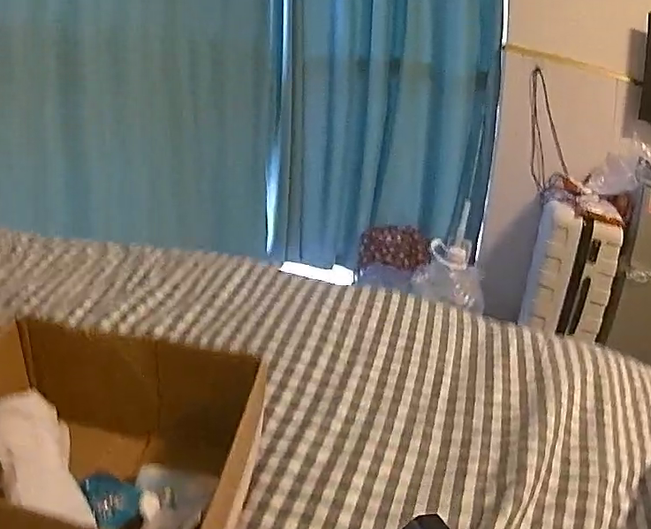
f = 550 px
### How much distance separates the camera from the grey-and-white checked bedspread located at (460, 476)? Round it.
41 cm

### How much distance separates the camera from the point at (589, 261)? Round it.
165 cm

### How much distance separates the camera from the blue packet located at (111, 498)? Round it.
33 cm

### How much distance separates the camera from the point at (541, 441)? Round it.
43 cm

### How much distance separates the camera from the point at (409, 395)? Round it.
51 cm

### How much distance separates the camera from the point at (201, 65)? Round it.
163 cm

